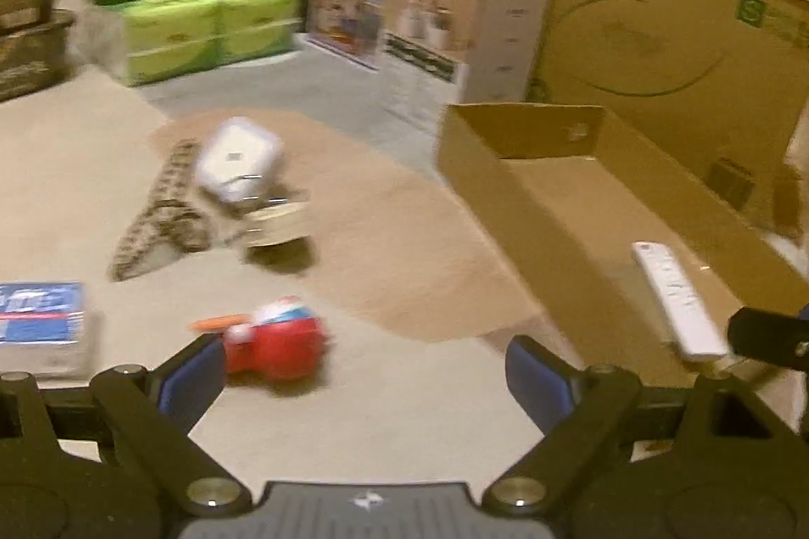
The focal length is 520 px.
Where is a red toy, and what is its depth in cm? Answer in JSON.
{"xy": [278, 341], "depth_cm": 26.1}
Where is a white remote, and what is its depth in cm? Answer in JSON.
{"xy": [701, 341], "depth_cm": 31.6}
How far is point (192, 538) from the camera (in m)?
0.050
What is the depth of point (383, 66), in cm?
58.4
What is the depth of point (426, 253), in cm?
39.5
